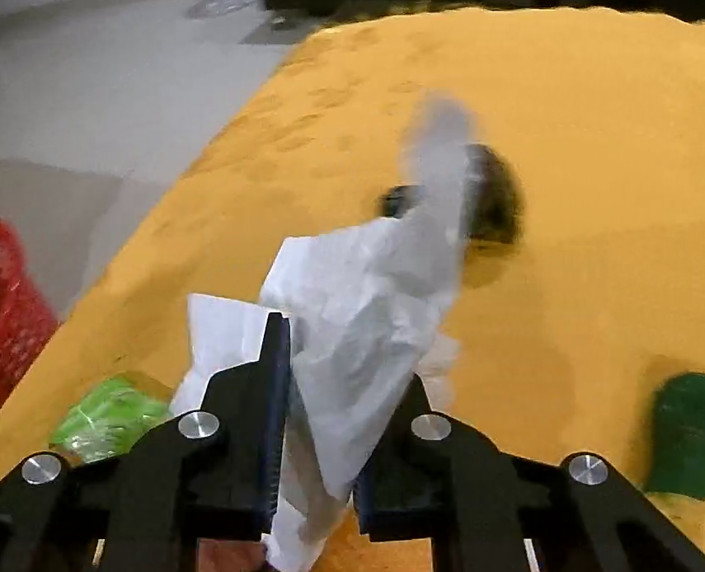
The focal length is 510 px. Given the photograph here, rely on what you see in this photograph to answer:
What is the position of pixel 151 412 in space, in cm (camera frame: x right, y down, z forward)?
(-9.3, 6.2, 22.2)

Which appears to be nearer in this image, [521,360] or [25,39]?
[521,360]

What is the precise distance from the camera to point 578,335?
9.00 inches

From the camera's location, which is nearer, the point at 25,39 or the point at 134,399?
the point at 134,399

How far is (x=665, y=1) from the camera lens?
859mm

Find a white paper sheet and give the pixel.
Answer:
(360, 317)

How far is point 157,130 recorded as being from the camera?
1.16m

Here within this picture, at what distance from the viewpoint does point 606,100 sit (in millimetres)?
336

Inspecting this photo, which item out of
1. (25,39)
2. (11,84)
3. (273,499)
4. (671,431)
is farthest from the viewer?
(25,39)

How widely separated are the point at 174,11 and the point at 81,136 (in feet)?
2.86

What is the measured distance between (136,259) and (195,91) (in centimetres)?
111.1

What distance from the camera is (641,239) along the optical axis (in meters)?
0.26

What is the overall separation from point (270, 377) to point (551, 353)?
171 millimetres

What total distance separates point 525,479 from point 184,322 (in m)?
0.23

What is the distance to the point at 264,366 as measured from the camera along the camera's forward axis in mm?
98

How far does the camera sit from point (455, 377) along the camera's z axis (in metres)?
0.23

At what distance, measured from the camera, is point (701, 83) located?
0.33 m

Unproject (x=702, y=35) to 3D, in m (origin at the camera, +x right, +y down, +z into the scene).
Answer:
(0.370, -0.237, 0.384)
